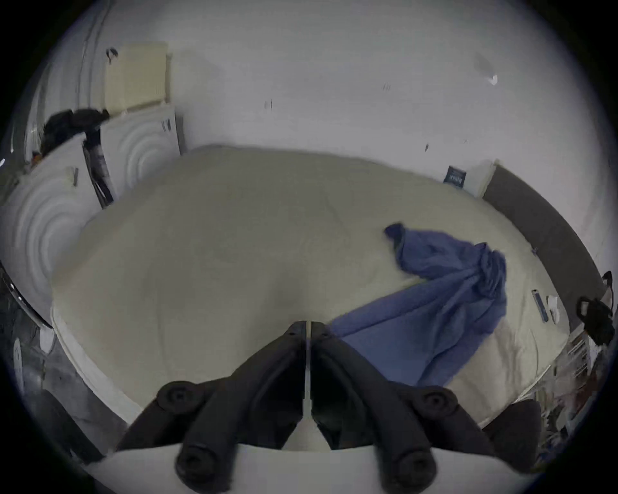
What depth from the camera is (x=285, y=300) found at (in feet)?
0.848

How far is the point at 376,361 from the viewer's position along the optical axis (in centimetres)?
19.6

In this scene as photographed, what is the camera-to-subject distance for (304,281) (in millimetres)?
286

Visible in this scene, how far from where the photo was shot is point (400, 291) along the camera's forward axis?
0.925 ft

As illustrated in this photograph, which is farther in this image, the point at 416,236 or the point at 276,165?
the point at 276,165

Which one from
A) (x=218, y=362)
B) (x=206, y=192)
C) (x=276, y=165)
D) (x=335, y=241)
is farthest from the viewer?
(x=276, y=165)

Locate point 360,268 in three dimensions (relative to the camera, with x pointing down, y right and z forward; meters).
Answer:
(0.036, 0.091, 0.317)

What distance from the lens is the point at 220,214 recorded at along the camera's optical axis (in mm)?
394

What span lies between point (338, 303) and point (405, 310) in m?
0.107

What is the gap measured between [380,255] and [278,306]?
0.218 metres

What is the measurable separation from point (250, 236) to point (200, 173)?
0.453 meters

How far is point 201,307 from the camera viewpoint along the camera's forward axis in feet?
0.757

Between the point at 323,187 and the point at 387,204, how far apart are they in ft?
0.678

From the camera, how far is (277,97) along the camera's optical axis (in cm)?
78.8

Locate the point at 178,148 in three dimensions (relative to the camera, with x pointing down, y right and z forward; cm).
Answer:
(-64.8, -85.1, 86.8)

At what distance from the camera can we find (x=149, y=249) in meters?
0.293

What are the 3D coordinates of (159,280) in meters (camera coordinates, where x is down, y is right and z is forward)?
(0.058, -0.266, 0.249)

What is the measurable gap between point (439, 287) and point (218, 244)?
16.51 inches

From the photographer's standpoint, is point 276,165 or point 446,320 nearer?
point 446,320

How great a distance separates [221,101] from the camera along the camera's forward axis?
0.788 metres

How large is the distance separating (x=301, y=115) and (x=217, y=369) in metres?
1.129

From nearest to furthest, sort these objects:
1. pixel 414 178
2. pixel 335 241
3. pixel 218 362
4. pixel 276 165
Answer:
pixel 218 362 < pixel 335 241 < pixel 276 165 < pixel 414 178
